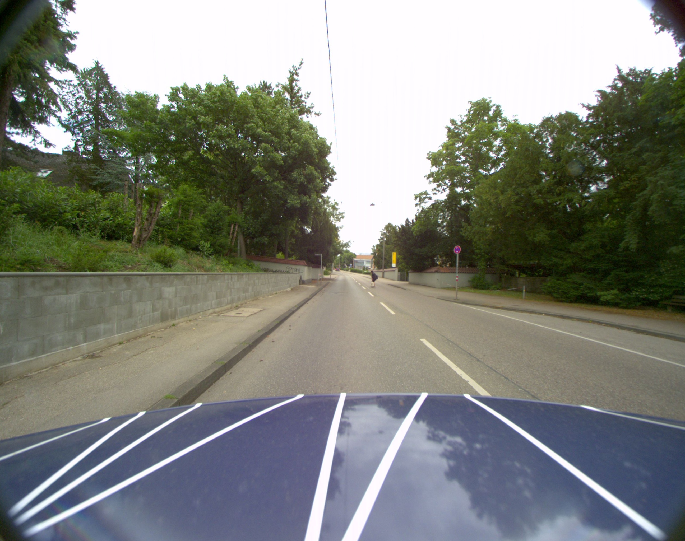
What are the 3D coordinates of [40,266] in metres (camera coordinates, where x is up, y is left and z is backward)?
(0.11, 5.58, -4.41)

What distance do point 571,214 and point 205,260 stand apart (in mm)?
17806

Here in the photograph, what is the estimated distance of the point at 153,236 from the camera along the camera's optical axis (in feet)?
29.5

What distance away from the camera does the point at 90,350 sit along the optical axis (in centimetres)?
370

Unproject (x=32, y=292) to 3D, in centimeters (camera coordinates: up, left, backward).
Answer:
(-23, 389, -300)

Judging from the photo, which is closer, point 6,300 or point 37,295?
point 6,300

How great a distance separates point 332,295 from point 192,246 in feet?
28.3

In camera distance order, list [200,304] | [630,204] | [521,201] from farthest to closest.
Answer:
[521,201]
[630,204]
[200,304]

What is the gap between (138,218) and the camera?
7532 mm

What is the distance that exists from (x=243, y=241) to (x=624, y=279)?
21.5 m

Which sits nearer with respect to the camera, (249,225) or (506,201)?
(506,201)

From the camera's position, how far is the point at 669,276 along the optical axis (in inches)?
378

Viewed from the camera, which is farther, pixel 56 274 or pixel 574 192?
pixel 574 192

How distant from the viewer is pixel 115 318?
410 cm

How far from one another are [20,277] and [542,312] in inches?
580

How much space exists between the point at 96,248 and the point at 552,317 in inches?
589

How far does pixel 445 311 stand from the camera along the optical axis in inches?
385

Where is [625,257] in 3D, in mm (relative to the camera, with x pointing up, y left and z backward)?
(705, -12369, -10545)

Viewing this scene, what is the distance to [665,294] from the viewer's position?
9.62 meters

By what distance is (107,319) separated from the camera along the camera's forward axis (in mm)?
3986

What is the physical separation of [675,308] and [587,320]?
14.2 feet

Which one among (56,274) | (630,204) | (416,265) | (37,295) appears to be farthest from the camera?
(416,265)

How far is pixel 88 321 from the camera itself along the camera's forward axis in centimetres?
367
